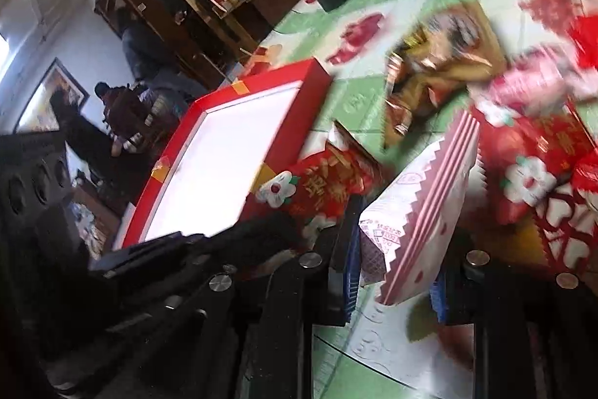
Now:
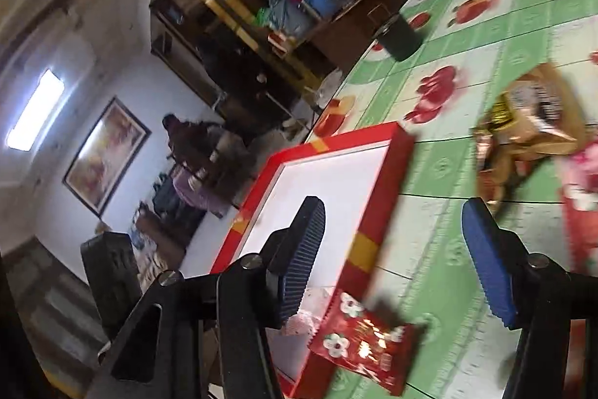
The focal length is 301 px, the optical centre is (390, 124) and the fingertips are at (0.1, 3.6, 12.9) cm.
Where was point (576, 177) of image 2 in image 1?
[492, 103]
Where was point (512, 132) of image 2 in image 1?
[425, 57]
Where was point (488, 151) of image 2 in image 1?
[398, 76]
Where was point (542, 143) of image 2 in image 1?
[456, 68]
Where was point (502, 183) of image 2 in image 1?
[412, 109]
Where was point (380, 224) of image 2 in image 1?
[289, 159]
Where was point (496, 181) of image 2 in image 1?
[406, 105]
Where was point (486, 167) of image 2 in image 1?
[395, 91]
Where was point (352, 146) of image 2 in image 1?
[270, 87]
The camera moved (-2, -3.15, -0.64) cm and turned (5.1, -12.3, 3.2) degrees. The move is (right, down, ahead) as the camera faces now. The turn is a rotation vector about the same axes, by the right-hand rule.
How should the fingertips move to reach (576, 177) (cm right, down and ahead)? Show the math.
Match in image 1: (492, 103)
Lens distortion: too large to triangulate
Depth ≈ 14.3 cm
Right of the camera ≈ 10.4 cm
Down from the camera ≈ 3.0 cm
Offset = (right, down, depth) − fingertips = (10.4, 3.0, 14.3) − (0.1, 3.6, 12.9) = (10.3, -0.6, 1.4) cm
Between the fingers? no
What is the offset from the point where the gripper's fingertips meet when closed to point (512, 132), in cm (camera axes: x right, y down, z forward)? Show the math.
Match in image 1: (425, 57)
Lens distortion: small
Without the rotation = (425, 57) rotated by (-5.1, 12.3, -3.2) degrees = (489, 78)
Disparity in y = 78 − 132 = -54 px
Pixels from centre = 78 − 124 = -46 px
Depth = (focal length × move down − pixels from centre × move ahead) ÷ disparity = (301 × (-3.15) − (-46) × (-0.64)) ÷ (-54) = (-948.15 − 29.44) ÷ (-54) = -977.59 ÷ (-54) = 18.1 cm
Right of the camera ≈ 7.8 cm
Down from the camera ≈ 0.5 cm
Offset = (right, down, depth) − fingertips = (7.8, 0.5, 18.1) − (0.1, 3.6, 12.9) = (7.7, -3.1, 5.2) cm
Between the fingers? no
